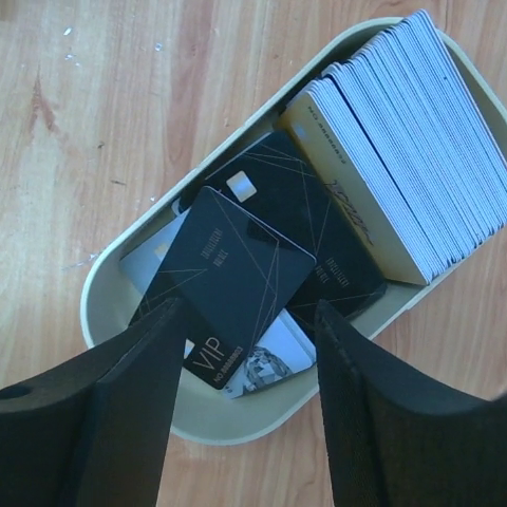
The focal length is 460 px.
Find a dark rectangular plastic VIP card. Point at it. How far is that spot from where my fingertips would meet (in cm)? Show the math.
Where the fingertips would meet: at (245, 310), depth ≈ 14.9 cm
Dark rectangular plastic VIP card: at (236, 268), depth ≈ 19.1 cm
Forward = object depth − fingertip depth = 19.1 − 14.9 = 4.2 cm
Right of the fingertips ≈ -0.6 cm
Down from the fingertips ≈ -1.2 cm
Total distance = √(forward² + right² + down²) = √(4.2² + (-0.6)² + (-1.2)²) = 4.4 cm
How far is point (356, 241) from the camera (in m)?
0.200
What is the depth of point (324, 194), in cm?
19.5
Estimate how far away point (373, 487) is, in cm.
6.6
